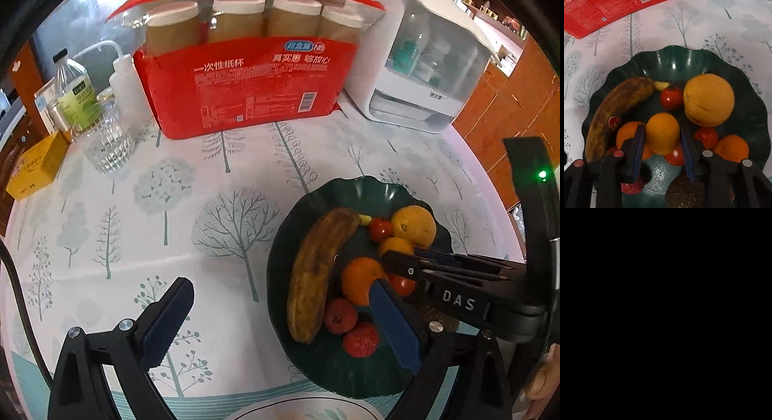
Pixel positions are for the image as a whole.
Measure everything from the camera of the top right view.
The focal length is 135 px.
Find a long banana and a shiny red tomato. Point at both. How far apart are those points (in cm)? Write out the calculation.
Long banana: pixel (615, 110), depth ≈ 15.1 cm
Shiny red tomato: pixel (671, 97), depth ≈ 14.6 cm
Gap in the image plane ≈ 6.7 cm
Depth gap = 15.1 − 14.6 = 0.5 cm
Total distance = √(gap in the image plane² + depth gap²) = √(6.7² + 0.5²) = 6.7 cm
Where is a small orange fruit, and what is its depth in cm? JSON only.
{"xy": [663, 133], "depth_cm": 10.5}
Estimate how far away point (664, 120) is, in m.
0.111
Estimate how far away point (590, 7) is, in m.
0.198
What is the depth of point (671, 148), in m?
0.108
